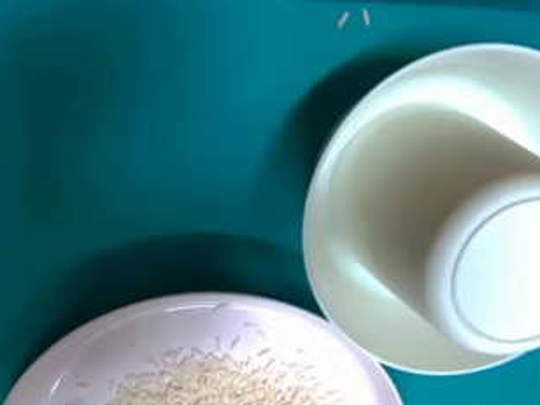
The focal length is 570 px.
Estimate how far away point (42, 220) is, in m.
0.226
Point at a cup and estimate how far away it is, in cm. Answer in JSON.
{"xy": [472, 227], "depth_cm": 15.3}
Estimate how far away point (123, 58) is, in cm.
21.0
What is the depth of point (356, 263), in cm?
20.4
